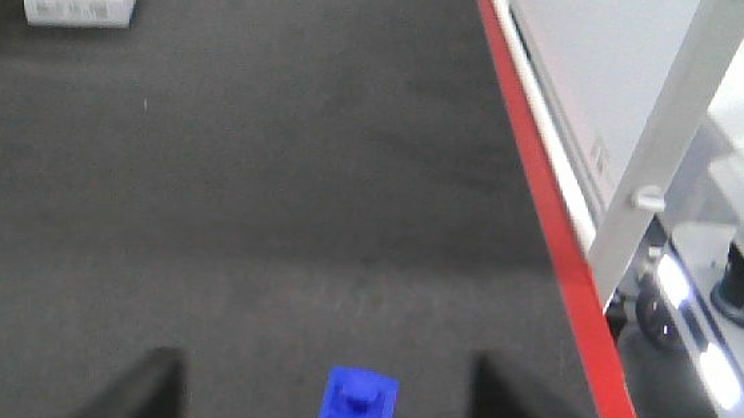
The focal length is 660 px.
If I want the jaws centered on the bright blue boxy block at column 356, row 410 vertically in the wrist view, how far up or down do I go? Use millimeters. Just the number. Positive means up.

-179

Would you need to slide right to line up with the bright blue boxy block at column 356, row 410? Answer yes or no.

yes

If the end effector travels 200 mm straight along where it's pointed, does it stop short of the bright blue boxy block at column 356, row 410? Answer yes or no.

yes

